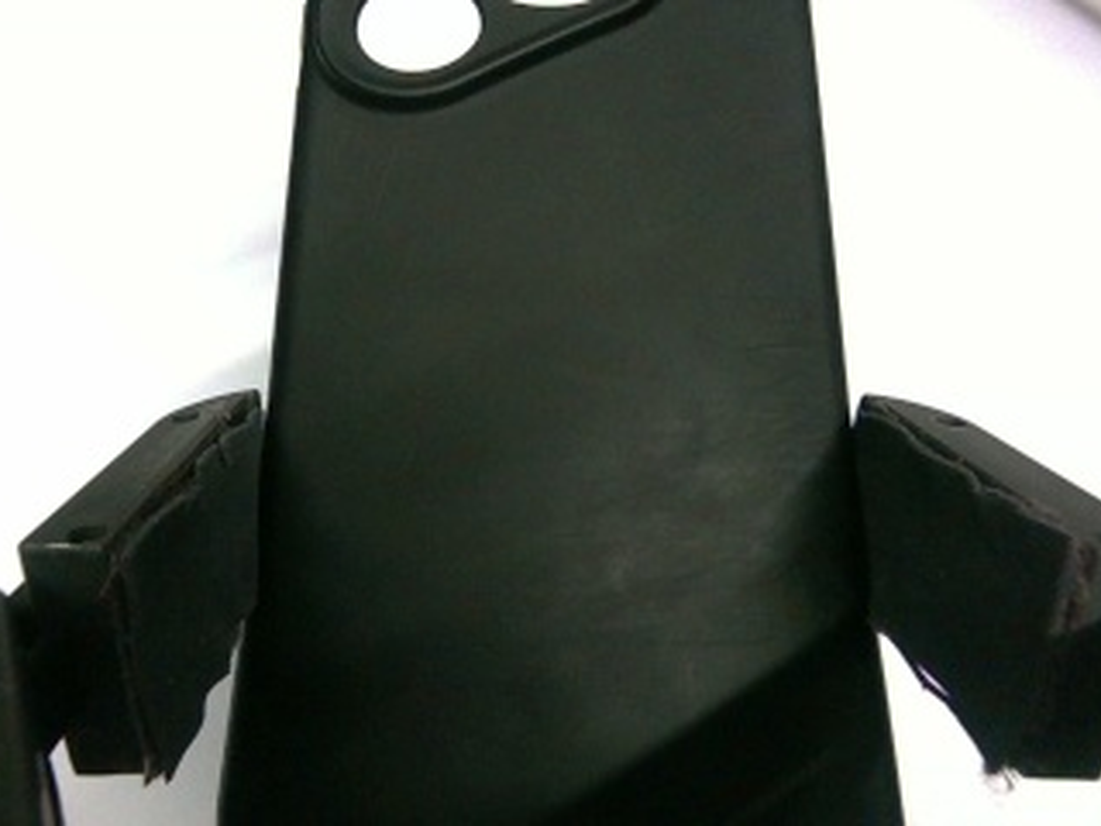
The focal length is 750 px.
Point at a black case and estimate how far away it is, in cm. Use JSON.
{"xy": [562, 641], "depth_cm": 8.1}
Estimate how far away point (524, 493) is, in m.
0.09
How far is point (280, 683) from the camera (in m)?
0.08
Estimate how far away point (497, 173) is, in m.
0.10
